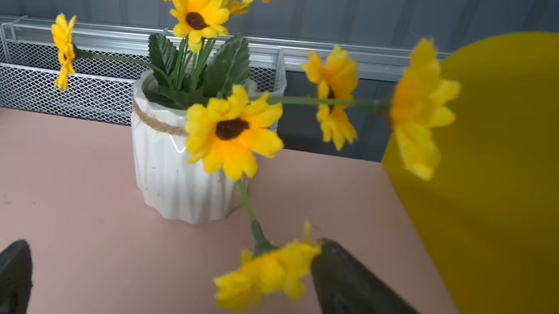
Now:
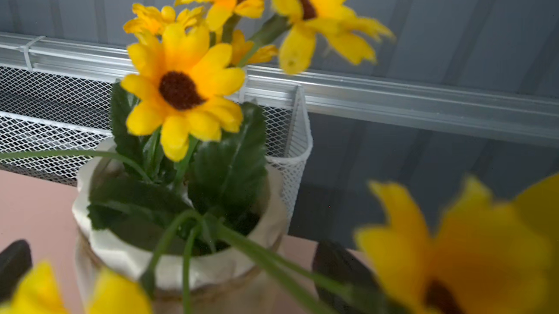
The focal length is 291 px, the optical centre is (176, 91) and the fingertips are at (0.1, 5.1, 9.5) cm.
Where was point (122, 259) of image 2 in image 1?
[166, 115]
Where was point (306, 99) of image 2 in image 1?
[285, 60]
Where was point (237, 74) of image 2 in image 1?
[226, 12]
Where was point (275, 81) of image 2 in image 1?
[264, 47]
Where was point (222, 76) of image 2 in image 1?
[218, 13]
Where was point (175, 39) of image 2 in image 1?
out of view
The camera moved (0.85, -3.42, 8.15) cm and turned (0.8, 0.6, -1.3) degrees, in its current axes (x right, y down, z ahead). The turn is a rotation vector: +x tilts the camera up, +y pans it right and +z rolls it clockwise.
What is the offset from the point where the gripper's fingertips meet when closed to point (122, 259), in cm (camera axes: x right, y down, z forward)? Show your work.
Same point in image 1: (166, 115)
Lens distortion: small
Without the rotation = (166, 115) rotated by (-0.8, -0.6, 1.3) degrees = (162, 119)
Parallax in y = 119 - 259 = -140 px
Pixels from centre = 119 - 91 = 28 px
Depth = (focal length · move down - pixels from centre · move ahead) / parallax = (291 · (-3.42) - 28 · 8.15) / (-140) = (-995.22 - 228.2) / (-140) = -1223.42 / (-140) = 8.7 cm
Right of the camera ≈ -1.6 cm
Down from the camera ≈ 4.7 cm
From the fingertips = (right, down, depth) - fingertips = (-1.6, 4.7, 8.7) - (0.1, 5.1, 9.5) = (-1.7, -0.4, -0.8) cm
Would the fingertips close on that exact spot? yes
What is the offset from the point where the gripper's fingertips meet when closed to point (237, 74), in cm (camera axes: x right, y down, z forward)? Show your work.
Same point in image 1: (226, 12)
Lens distortion: small, but non-square pixels can throw off triangulation
Estimated depth ≈ 8.6 cm
Right of the camera = (x - centre x) · depth / focal length = (237 - 176) · 8.6 / 291 = 1.8 cm
Down from the camera = (y - centre y) · depth / focal length = (74 - 91) · 8.6 / 291 = -0.5 cm
From the fingertips = (right, down, depth) - fingertips = (1.8, -0.5, 8.6) - (0.1, 5.1, 9.5) = (1.7, -5.6, -0.9) cm
Would the fingertips close on that exact spot? no
